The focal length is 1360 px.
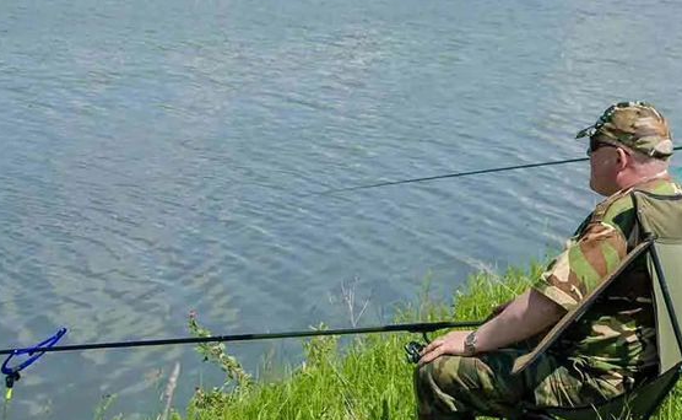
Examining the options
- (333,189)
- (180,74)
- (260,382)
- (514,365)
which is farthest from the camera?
(180,74)

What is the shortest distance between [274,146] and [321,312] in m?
4.98

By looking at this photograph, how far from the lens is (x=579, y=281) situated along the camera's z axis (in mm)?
4578

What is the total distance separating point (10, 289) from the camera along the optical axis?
32.9ft

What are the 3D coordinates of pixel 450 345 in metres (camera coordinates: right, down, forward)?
(0.40, 0.49, 4.98)

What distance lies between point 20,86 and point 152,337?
347 inches

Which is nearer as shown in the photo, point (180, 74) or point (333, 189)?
point (333, 189)

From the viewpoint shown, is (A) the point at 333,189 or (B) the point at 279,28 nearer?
(A) the point at 333,189

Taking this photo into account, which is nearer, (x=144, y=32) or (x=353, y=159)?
(x=353, y=159)

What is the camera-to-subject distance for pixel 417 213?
1191 cm

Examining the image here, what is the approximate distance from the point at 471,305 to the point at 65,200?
16.5 ft

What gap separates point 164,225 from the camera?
37.7 ft

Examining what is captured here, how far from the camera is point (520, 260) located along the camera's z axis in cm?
1053

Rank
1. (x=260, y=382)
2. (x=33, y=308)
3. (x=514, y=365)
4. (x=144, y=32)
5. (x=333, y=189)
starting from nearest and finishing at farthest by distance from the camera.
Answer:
(x=514, y=365) < (x=260, y=382) < (x=33, y=308) < (x=333, y=189) < (x=144, y=32)

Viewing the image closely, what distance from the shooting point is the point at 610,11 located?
26.6 metres

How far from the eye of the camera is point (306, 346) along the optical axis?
8.26 m

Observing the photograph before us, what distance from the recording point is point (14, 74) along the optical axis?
1784 cm

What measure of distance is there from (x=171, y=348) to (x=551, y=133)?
7.57 meters

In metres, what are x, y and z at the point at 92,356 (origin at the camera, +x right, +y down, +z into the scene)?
(-1.51, 0.89, 8.73)

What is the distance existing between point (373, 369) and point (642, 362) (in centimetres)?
249

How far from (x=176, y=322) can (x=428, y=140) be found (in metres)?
5.98

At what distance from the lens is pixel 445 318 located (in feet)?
28.0

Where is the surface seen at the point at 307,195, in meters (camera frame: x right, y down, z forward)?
(-0.30, -0.13, 12.44)
